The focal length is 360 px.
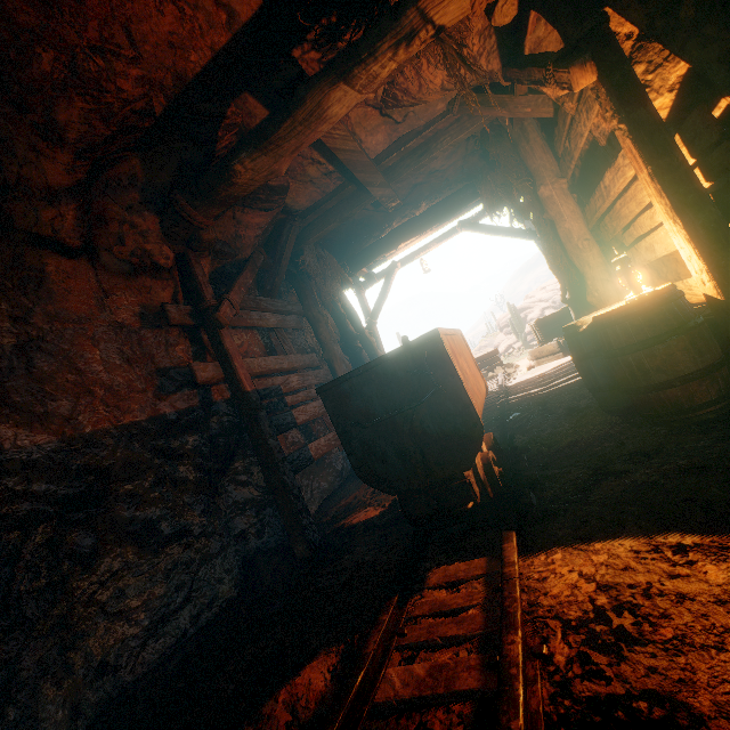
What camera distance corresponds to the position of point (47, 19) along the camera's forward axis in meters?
2.42

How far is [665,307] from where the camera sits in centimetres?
278

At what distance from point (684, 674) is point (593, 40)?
363 centimetres

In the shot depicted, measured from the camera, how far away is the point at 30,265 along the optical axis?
3.04 metres

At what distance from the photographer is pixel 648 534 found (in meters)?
1.74

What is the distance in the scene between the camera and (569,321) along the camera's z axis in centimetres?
894

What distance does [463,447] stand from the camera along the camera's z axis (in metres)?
2.42

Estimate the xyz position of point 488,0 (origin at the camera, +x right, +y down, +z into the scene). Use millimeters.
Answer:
(974, -2869, 2873)

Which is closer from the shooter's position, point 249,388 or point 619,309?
point 619,309

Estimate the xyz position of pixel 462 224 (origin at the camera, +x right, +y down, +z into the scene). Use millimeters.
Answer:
(2576, -3721, 9641)

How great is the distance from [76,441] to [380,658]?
2.93m

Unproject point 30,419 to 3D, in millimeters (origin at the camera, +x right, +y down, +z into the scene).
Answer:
(-2646, 428, 2885)

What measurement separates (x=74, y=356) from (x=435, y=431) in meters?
3.14

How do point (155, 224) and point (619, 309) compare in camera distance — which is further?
point (155, 224)

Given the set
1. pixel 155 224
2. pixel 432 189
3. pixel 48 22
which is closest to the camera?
pixel 48 22

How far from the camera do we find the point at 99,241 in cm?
360

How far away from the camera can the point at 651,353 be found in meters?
2.81

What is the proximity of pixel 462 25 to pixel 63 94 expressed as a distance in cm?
359

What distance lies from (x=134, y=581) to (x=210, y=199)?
11.9ft

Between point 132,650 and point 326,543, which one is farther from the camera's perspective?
point 326,543

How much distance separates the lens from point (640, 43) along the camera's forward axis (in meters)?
2.67

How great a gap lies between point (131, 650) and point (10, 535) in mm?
1384

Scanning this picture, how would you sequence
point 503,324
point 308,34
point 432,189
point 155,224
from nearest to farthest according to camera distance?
point 308,34 < point 155,224 < point 432,189 < point 503,324
